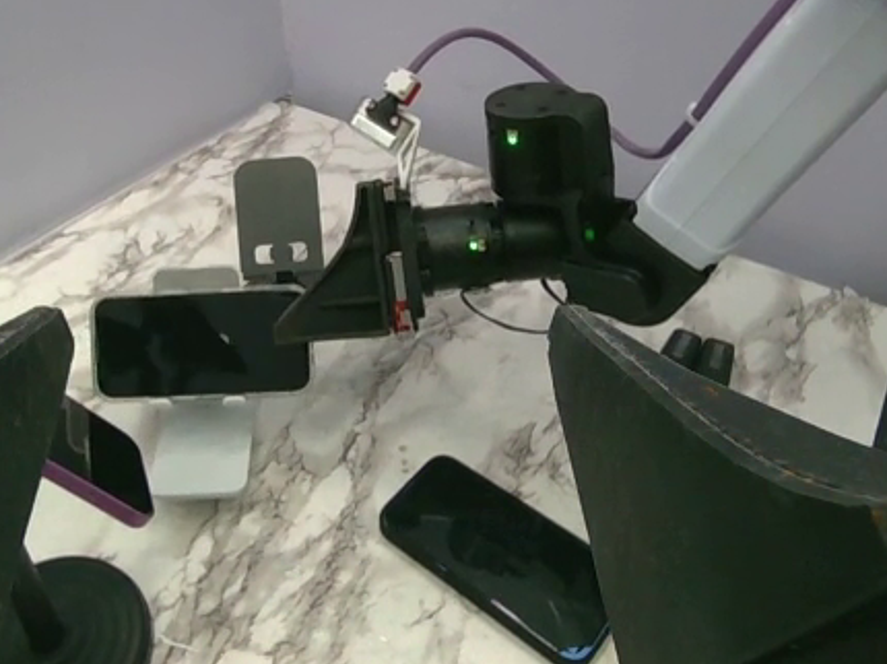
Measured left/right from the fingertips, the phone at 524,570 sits 12 centimeters right.
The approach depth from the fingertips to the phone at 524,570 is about 7 centimeters.
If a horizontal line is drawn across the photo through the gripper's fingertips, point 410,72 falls above it.
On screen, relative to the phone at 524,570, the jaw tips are higher.
